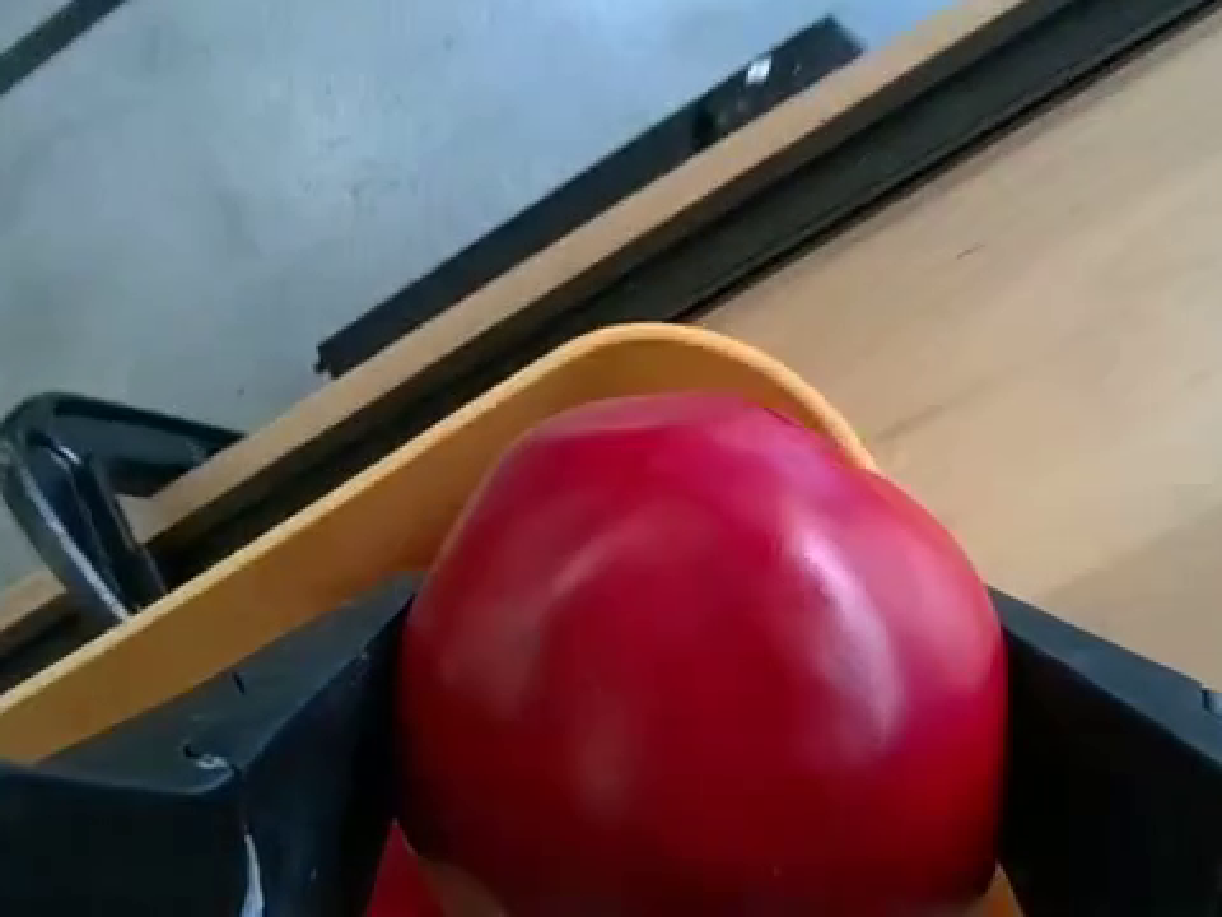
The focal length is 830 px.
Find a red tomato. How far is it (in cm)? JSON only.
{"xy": [701, 658], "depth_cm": 6.9}
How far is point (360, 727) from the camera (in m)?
0.082
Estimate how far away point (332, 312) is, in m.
1.125
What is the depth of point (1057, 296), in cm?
20.0
